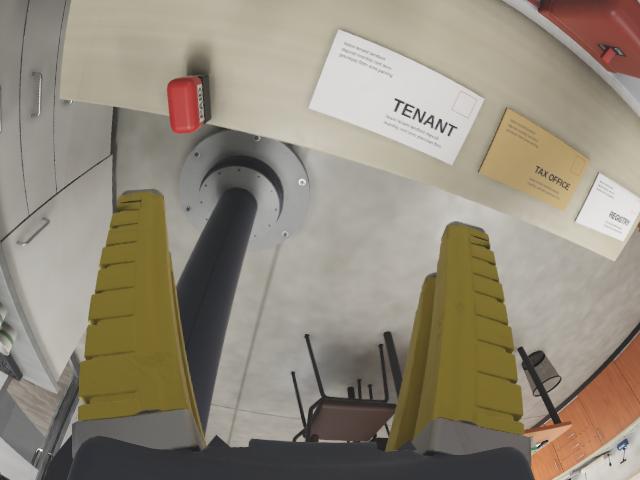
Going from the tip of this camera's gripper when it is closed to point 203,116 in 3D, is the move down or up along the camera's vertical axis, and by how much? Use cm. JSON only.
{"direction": "up", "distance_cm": 13.5}

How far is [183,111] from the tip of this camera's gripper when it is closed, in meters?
0.234

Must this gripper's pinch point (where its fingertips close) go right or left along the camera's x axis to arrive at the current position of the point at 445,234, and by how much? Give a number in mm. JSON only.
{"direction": "right", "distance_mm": 63}

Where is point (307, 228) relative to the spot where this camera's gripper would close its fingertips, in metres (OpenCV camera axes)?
(-0.047, -0.052, 1.273)

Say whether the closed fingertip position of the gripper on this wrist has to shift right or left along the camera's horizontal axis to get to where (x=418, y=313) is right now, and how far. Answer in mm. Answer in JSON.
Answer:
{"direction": "right", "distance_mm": 51}

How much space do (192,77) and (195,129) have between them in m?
0.055

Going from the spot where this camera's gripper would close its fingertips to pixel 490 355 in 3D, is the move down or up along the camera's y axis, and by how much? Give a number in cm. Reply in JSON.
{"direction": "down", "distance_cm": 2.8}

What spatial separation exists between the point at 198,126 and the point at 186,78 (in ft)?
0.173

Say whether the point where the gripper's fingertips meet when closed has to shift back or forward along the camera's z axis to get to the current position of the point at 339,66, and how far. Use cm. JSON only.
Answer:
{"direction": "forward", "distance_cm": 18.6}

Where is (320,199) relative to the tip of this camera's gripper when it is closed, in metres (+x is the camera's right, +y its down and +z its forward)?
(0.009, -0.169, 1.202)

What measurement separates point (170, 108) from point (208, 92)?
0.208 feet

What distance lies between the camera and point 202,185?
114.3cm

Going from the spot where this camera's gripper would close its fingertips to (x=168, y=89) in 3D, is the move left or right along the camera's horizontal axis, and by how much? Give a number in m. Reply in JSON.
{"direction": "left", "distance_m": 0.144}

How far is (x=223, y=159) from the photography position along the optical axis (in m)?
1.178

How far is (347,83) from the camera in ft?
1.127

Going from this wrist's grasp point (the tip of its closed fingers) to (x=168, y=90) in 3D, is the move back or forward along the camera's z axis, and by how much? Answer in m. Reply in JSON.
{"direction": "forward", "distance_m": 0.134}

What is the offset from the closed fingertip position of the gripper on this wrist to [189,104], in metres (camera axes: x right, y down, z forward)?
(-0.122, -0.137, 0.143)

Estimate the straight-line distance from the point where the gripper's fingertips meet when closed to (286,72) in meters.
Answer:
0.273

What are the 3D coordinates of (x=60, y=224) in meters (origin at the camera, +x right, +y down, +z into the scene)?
(-0.847, -0.051, 0.838)

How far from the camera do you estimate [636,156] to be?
388mm
